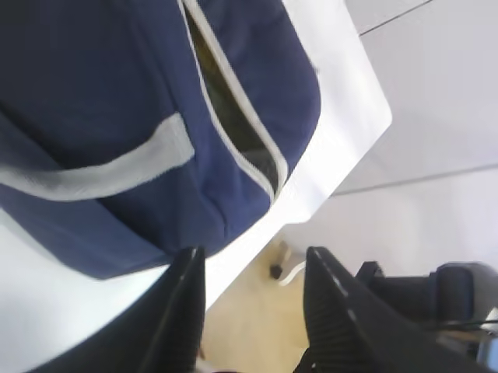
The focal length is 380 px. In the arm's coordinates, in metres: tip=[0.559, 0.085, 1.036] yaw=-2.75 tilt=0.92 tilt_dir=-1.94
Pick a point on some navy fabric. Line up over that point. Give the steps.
Navy fabric: pixel (106, 102)
Where the gripper would land: (36, 276)
Offset right in the picture: about -0.025 m, ignoring height (the point only appears right of the landing spot because of the viewpoint)
Offset up in the picture: about 0.081 m
Picture right, in the arm's axes = (cos(yaw), sin(yaw)) = (cos(-2.75), sin(-2.75)) = (-0.924, -0.382)
Picture up, in the arm's axes = (-sin(yaw), cos(yaw)) = (0.382, -0.924)
Move = offset right * picture right + offset up * picture up = -0.025 * (-0.924, -0.382) + 0.081 * (0.382, -0.924) = (0.054, -0.065) m
Target = tip + move = (0.559, 0.085) + (0.054, -0.065) = (0.613, 0.020) m
Distance to move = sqrt(0.054^2 + (-0.065)^2) = 0.085 m
Lined up before the move (within 0.02 m)? 0.085 >= 0.02, so no
